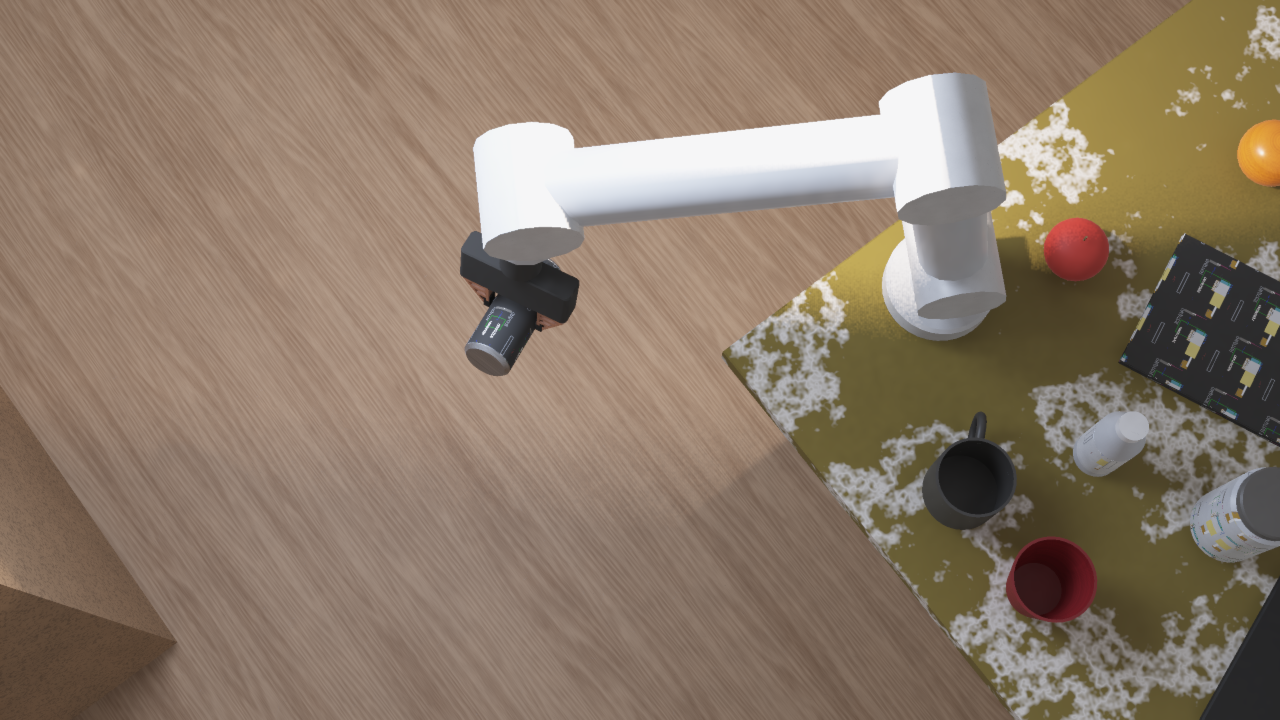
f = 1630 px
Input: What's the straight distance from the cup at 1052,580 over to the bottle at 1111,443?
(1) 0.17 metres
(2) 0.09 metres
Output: (1)
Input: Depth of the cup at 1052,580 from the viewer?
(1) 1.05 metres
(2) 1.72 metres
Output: (2)
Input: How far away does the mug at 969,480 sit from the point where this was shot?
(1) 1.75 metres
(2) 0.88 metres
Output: (1)
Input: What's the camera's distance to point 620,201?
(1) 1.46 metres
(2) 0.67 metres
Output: (1)
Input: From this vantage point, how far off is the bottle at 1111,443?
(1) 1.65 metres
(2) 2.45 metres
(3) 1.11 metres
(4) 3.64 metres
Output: (1)
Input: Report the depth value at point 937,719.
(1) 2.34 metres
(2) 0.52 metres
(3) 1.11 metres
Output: (1)
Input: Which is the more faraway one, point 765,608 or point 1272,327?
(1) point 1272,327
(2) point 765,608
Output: (2)
